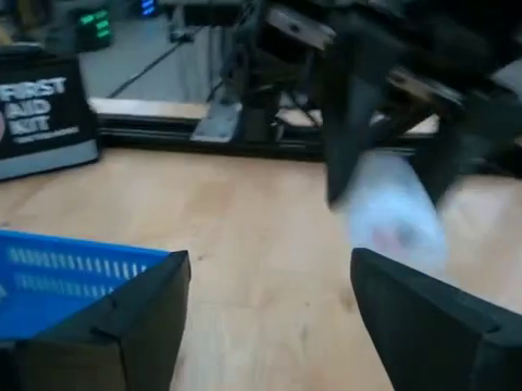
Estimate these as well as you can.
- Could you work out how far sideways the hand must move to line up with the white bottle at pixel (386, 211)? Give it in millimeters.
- right 47 millimeters
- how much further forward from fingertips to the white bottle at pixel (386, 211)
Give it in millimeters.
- 30 millimeters
